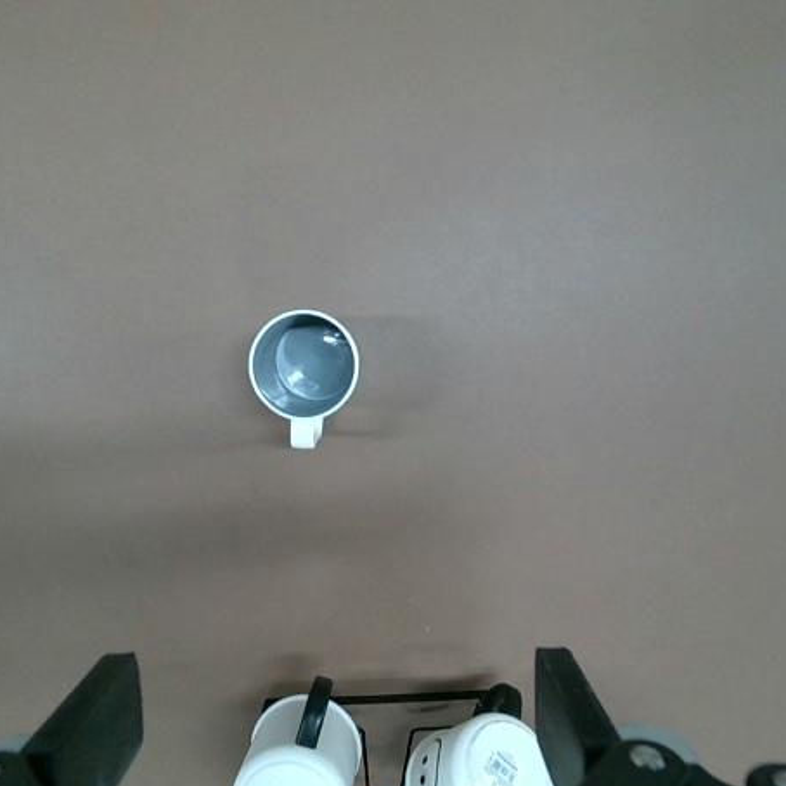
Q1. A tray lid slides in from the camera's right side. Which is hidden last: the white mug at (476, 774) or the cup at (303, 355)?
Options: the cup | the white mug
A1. the cup

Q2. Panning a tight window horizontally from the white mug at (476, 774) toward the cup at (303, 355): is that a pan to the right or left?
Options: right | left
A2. left

